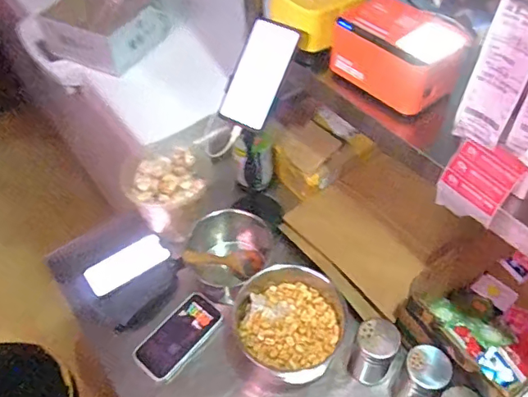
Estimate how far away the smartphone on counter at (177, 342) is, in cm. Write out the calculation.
Edges: (212, 303), (144, 372)
Real span across the line of sight ≈ 16.3 cm
Span in the image = √((212 − 144)² + (372 − 303)²) = 97 px
Focal length ≈ 490 px
Depth = focal length × real span / span in the image = 490 × 16.3 / 97 = 82.3 cm
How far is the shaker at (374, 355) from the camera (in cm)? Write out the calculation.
Edges: (387, 320), (360, 383)
Real span across the line of sight ≈ 10.6 cm
Span in the image = √((387 − 360)² + (383 − 320)²) = 69 px
Depth = focal length × real span / span in the image = 490 × 10.6 / 69 = 75.3 cm
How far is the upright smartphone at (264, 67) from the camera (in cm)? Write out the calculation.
Edges: (279, 22), (238, 125)
Real span across the line of sight ≈ 16.8 cm
Span in the image = √((279 − 238)² + (125 − 22)²) = 111 px
Depth = focal length × real span / span in the image = 490 × 16.8 / 111 = 74.2 cm
